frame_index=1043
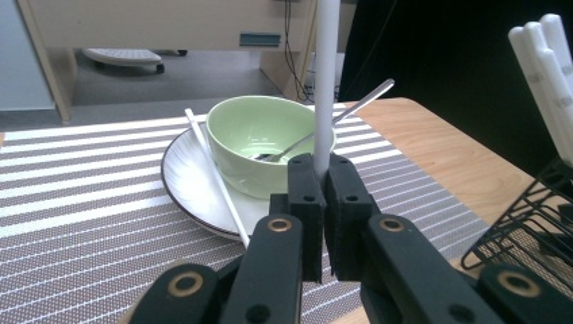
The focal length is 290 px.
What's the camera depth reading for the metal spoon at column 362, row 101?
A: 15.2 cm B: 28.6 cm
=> B
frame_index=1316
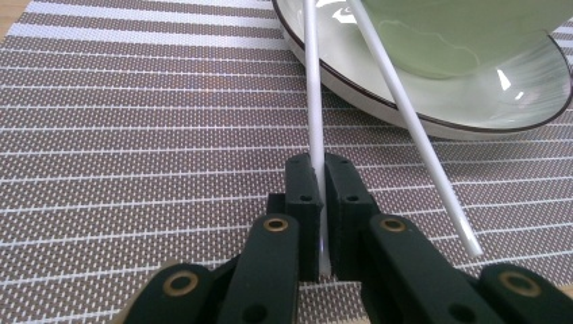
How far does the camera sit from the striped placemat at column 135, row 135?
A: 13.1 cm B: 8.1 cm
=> A
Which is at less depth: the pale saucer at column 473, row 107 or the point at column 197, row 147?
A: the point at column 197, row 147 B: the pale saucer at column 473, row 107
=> A
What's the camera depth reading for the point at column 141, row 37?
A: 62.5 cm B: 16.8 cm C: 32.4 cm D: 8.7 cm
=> B
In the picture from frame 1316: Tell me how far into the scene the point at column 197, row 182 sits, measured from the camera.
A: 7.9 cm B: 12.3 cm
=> B
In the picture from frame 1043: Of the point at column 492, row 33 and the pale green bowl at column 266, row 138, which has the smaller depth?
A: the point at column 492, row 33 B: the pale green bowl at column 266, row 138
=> B
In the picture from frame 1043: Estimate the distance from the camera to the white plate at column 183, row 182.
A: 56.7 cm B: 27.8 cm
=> B
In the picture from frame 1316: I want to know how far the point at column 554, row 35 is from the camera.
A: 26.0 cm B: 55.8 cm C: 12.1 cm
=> A
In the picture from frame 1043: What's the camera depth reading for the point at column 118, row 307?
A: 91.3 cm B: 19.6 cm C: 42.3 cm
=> B
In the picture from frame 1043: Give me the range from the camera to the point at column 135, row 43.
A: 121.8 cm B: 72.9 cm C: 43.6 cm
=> A
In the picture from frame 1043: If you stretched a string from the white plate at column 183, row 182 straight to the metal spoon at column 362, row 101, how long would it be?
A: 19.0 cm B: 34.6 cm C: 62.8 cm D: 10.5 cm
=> A
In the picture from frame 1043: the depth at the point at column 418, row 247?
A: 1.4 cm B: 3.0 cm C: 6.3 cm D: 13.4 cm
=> C
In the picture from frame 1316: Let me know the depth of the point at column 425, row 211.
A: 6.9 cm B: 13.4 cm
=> B
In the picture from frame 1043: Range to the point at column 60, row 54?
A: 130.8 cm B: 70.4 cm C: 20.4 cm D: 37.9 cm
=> A
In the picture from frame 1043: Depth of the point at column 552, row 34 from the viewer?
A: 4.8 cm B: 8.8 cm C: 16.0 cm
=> C
